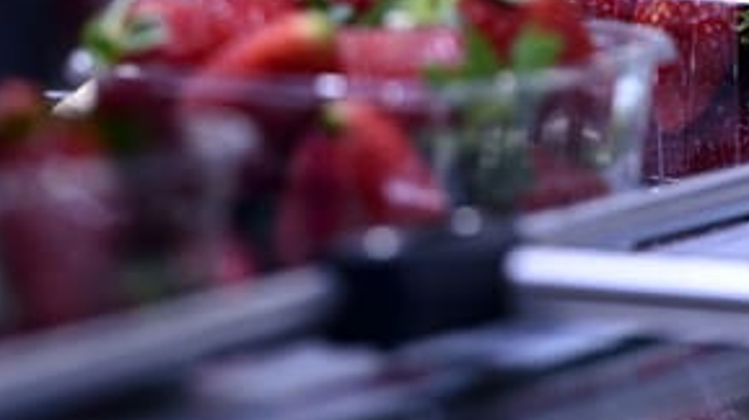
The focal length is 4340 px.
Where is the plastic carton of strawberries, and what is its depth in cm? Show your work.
Position in the image: (390, 89)
Edge pixels: (89, 58), (649, 105)
Size in pixels = √((649 - 89)² + (105 - 58)²) = 562 px
Actual size ≈ 15.8 cm
Depth = focal length × actual size / size in pixels = 4340 × 15.8 / 562 = 122.0 cm
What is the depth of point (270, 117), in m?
1.190
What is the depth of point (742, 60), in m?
1.473
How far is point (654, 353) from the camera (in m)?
1.286
